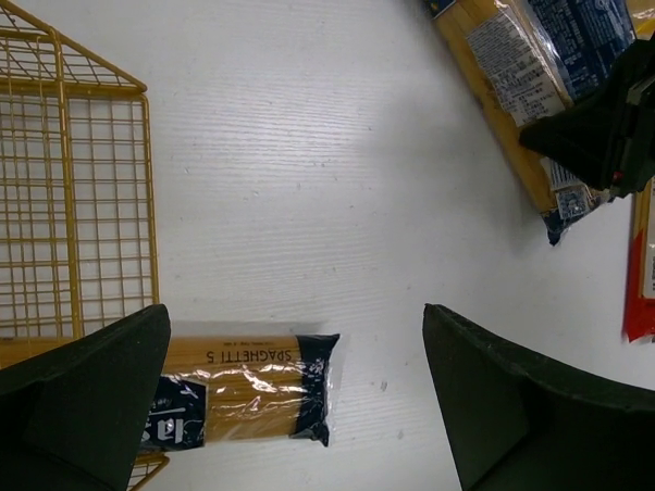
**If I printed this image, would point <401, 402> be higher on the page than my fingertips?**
no

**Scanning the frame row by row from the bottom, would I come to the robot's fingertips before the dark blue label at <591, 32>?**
yes

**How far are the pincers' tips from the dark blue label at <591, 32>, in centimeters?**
38.9 centimetres

